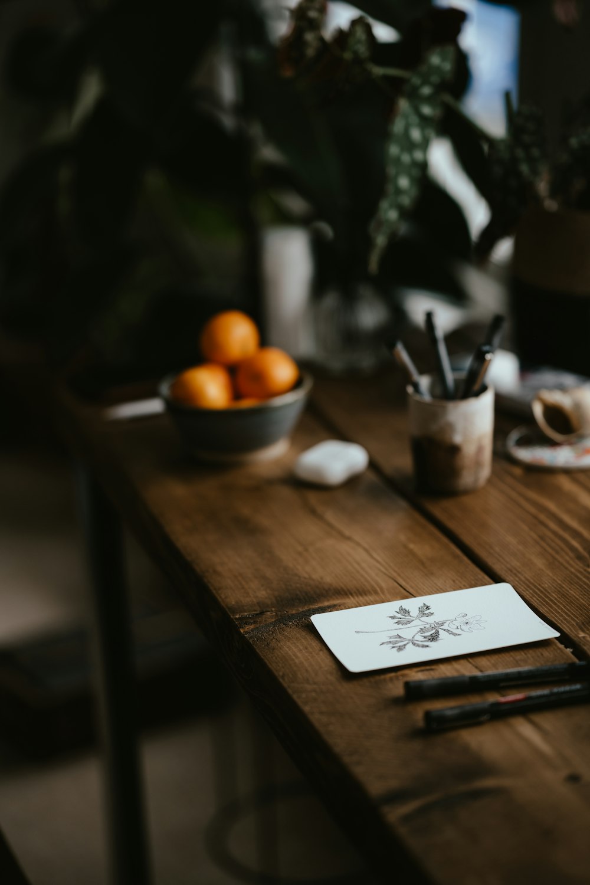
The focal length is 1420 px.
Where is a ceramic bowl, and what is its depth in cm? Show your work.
Pixel: (239, 424)
Endpoints: (179, 429), (297, 419)
Apparent size = √((297 − 179)² + (429 − 419)²) = 118 px
Actual size ≈ 10.6 cm
Depth = focal length × actual size / apparent size = 1420 × 10.6 / 118 = 127.6 cm
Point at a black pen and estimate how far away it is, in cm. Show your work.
Pixel: (441, 356)
Endpoints: (428, 311), (452, 398)
Apparent size = √((452 − 428)² + (398 − 311)²) = 90 px
Actual size ≈ 7.8 cm
Depth = focal length × actual size / apparent size = 1420 × 7.8 / 90 = 123.1 cm
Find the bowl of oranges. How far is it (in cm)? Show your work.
Pixel: (237, 394)
Endpoints: (235, 311), (237, 459)
Apparent size = √((237 − 235)² + (459 − 311)²) = 148 px
Actual size ≈ 13.4 cm
Depth = focal length × actual size / apparent size = 1420 × 13.4 / 148 = 128.6 cm
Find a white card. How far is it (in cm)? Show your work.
Pixel: (430, 628)
Endpoints: (324, 639), (556, 630)
Apparent size = √((556 − 324)² + (639 − 630)²) = 232 px
Actual size ≈ 16.3 cm
Depth = focal length × actual size / apparent size = 1420 × 16.3 / 232 = 99.8 cm
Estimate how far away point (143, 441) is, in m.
1.343
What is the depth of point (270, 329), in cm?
158.7
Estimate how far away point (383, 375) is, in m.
1.492
